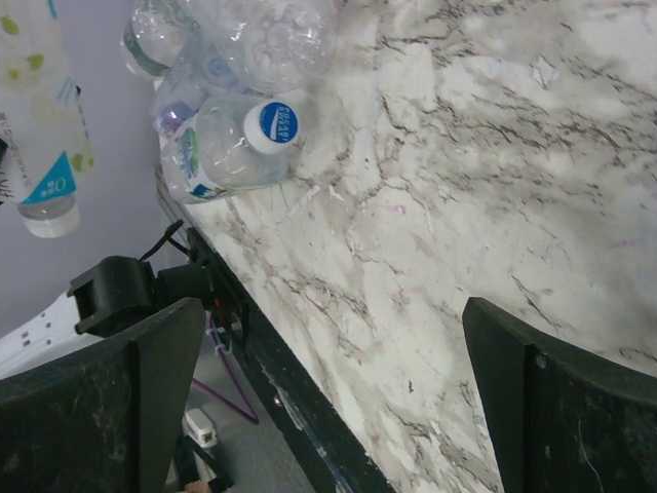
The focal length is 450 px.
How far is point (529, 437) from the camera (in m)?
0.10
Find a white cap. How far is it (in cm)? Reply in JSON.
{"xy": [270, 125], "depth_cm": 26.1}
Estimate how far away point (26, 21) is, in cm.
19.1
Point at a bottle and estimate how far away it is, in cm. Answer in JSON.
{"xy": [222, 156], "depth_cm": 29.0}
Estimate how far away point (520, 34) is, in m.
0.16
